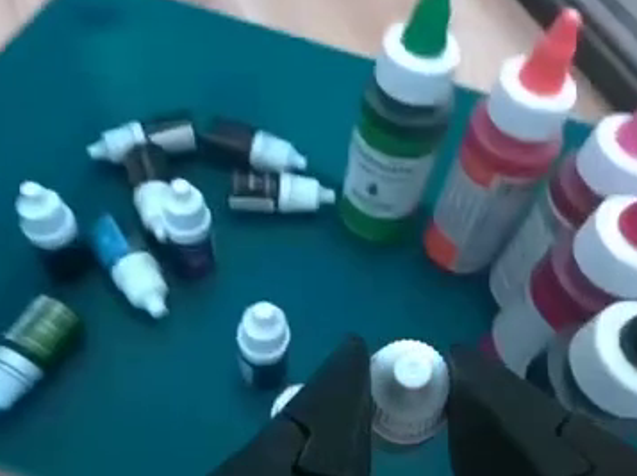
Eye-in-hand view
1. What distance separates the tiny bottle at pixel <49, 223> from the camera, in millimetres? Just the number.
208
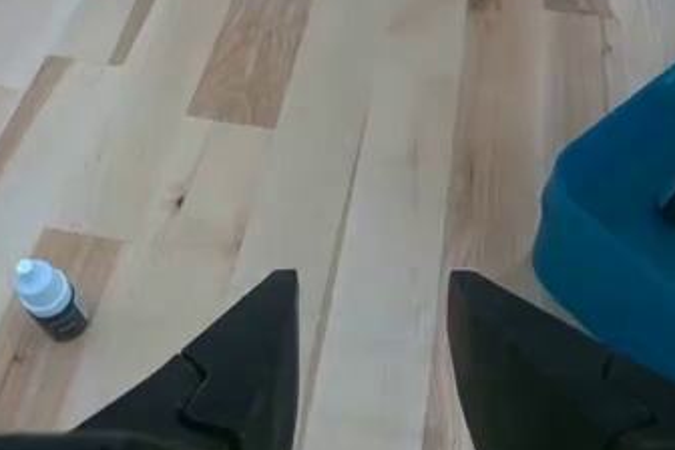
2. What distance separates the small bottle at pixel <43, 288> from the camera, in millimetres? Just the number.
239
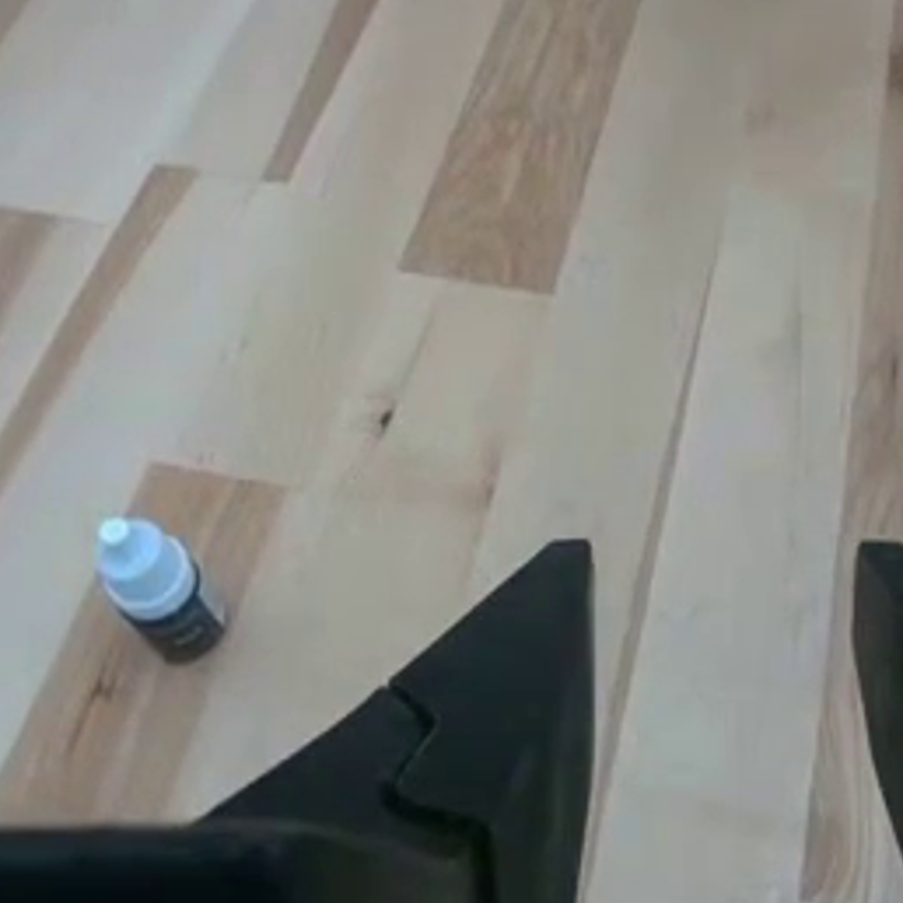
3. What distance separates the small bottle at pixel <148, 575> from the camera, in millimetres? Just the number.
239
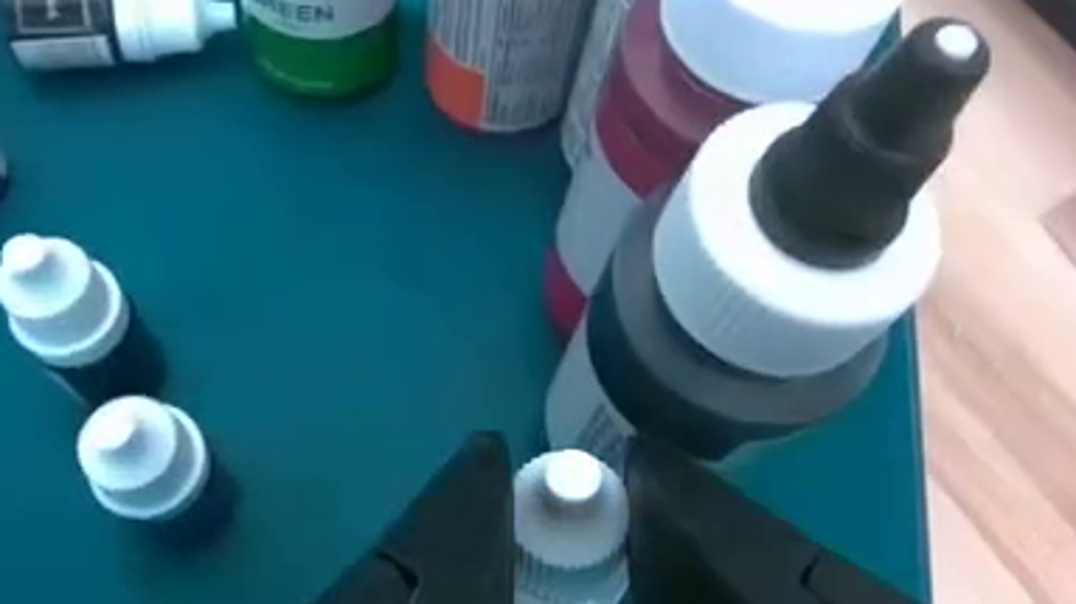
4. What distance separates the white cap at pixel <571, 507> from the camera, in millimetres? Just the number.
96
